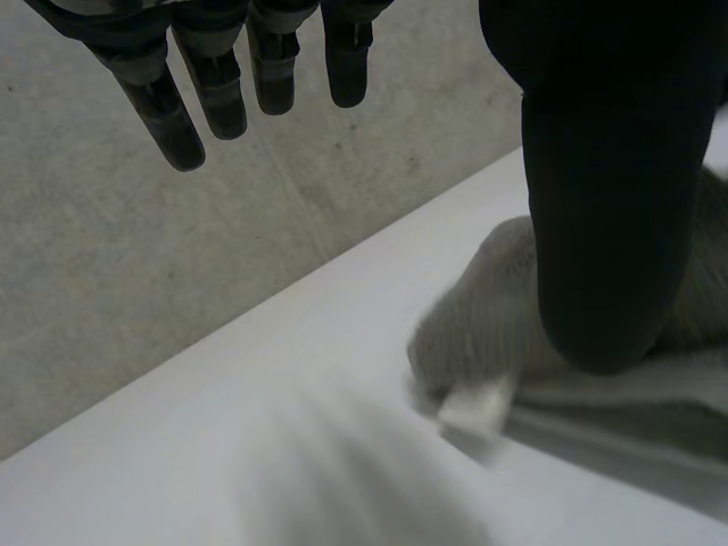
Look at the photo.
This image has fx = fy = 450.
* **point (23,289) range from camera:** 538 mm
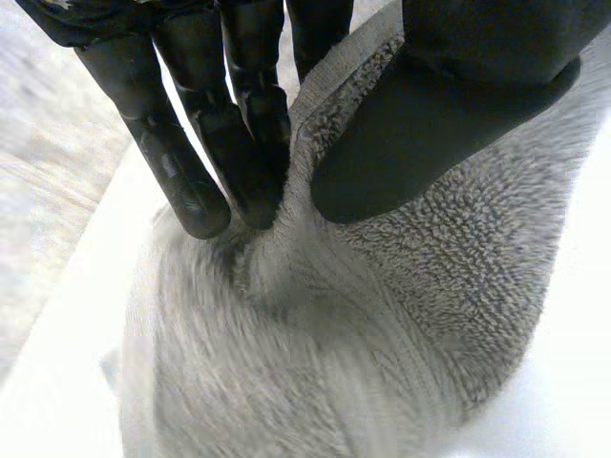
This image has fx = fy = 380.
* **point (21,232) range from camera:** 492 mm
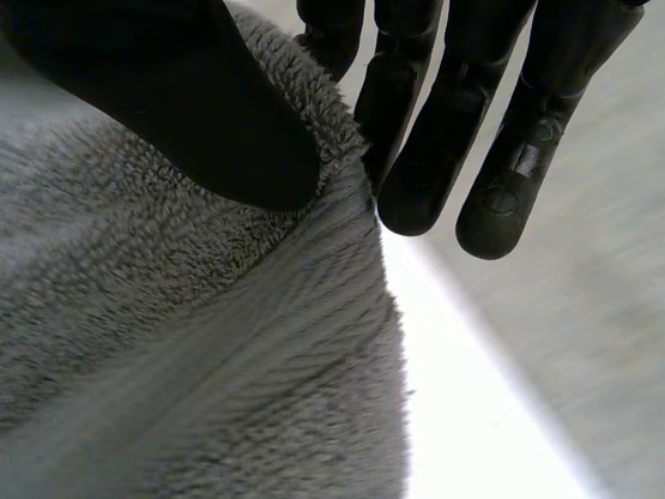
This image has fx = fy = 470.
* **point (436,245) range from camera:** 611 mm
